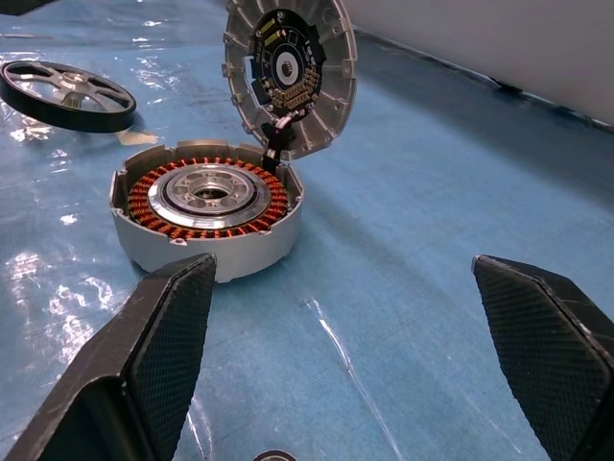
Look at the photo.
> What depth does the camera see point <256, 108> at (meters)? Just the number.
0.218
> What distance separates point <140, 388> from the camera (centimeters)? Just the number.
6.0
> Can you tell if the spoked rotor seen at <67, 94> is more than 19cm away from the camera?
yes
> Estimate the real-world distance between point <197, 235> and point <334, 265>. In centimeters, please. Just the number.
7.8
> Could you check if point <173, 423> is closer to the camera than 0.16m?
yes
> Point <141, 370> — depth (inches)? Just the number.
2.4
